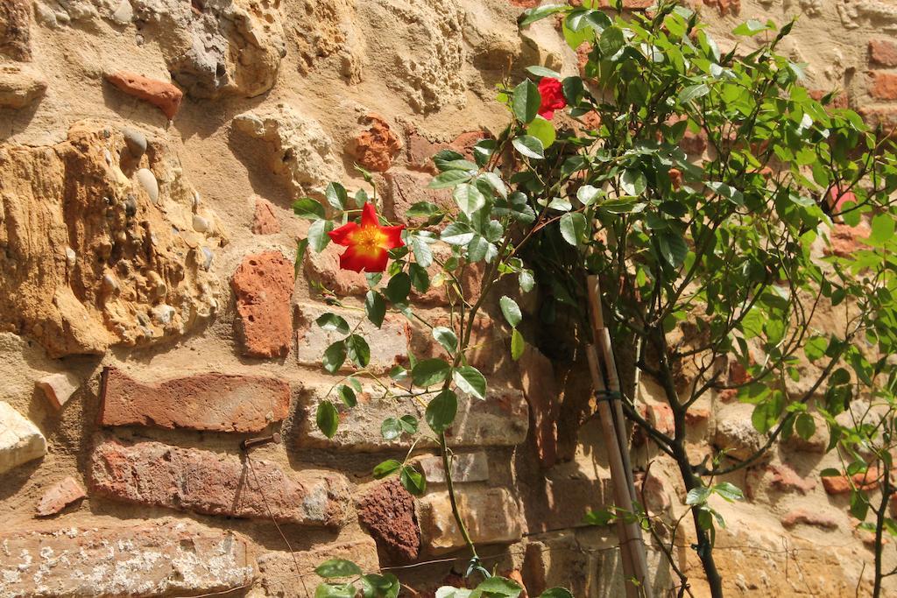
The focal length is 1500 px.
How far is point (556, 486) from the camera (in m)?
1.911
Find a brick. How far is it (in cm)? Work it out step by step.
Position in the image: (215, 483)
Endpoints: (90, 465), (347, 503)
Span in the image = √((347 − 90)² + (503 − 465)²) = 260 px
Actual span ≈ 26.0 cm
Depth = focal length × actual span / span in the image = 1500 × 26.0 / 260 = 150.0 cm
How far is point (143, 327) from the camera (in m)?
1.509
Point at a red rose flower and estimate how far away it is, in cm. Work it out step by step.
Position in the image: (367, 242)
Endpoints: (339, 256), (403, 224)
Span in the image = √((403 − 339)² + (256 − 224)²) = 72 px
Actual span ≈ 7.3 cm
Depth = focal length × actual span / span in the image = 1500 × 7.3 / 72 = 152.1 cm
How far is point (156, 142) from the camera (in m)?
1.571
